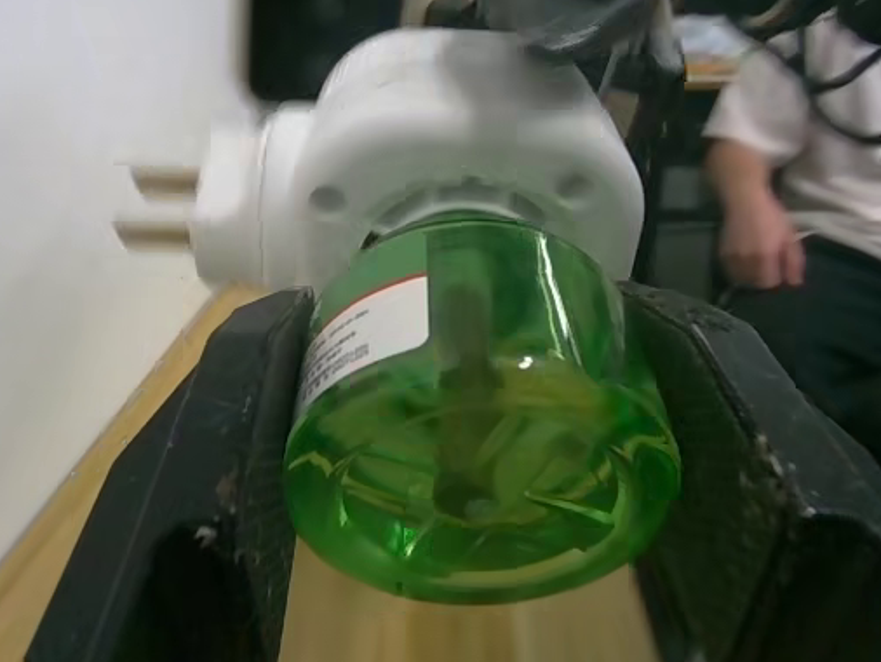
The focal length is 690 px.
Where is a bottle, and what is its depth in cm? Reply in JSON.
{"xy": [476, 408], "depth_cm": 6.7}
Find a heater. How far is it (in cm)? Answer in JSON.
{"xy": [441, 164], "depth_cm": 9.7}
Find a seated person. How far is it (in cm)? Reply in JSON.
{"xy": [824, 232], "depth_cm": 89.8}
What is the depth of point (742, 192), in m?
0.888
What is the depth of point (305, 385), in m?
0.074
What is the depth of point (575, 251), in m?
0.082
